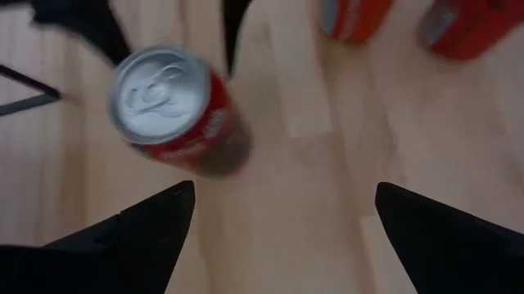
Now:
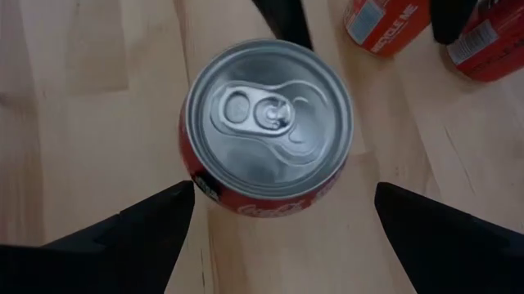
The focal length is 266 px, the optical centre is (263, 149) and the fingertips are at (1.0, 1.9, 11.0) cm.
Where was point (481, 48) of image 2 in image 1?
[443, 28]
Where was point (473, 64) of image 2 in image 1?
[444, 45]
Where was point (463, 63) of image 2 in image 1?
[433, 44]
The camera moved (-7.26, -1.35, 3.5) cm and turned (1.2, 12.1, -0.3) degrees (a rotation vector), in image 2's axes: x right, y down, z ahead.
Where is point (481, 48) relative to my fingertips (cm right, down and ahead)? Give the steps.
In image 1: (443, 28)
Lens distortion: small
Corrected for the turn = (443, 28) rotated by (-1.2, -12.1, 0.3) degrees = (370, 48)
Parallax in x = 370 - 481 = -111 px
Pixels from centre = 370 - 263 = 107 px
Depth = (focal length · move right - pixels from centre · move ahead) / parallax = (266 · (-7.26) - 107 · 3.5) / (-111) = (-1931.16 - 374.5) / (-111) = -2305.66 / (-111) = 20.8 cm
Right of the camera ≈ 17.3 cm
Down from the camera ≈ -8.0 cm
Offset = (right, down, depth) - fingertips = (17.3, -8.0, 20.8) - (1.0, 1.9, 11.0) = (16.3, -9.9, 9.8) cm
Would the fingertips close on that exact spot? no
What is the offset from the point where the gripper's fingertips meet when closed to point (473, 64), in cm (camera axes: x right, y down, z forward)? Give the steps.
In image 1: (444, 45)
Lens distortion: small
Corrected for the turn = (444, 45) rotated by (-1.2, -12.1, 0.3) degrees = (371, 63)
Parallax in x = 371 - 473 = -102 px
Pixels from centre = 371 - 263 = 108 px
Depth = (focal length · move right - pixels from centre · move ahead) / parallax = (266 · (-7.26) - 108 · 3.5) / (-102) = (-1931.16 - 378) / (-102) = -2309.16 / (-102) = 22.6 cm
Right of the camera ≈ 18.1 cm
Down from the camera ≈ -7.3 cm
Offset = (right, down, depth) - fingertips = (18.1, -7.3, 22.6) - (1.0, 1.9, 11.0) = (17.1, -9.2, 11.6) cm
Would the fingertips close on that exact spot? no
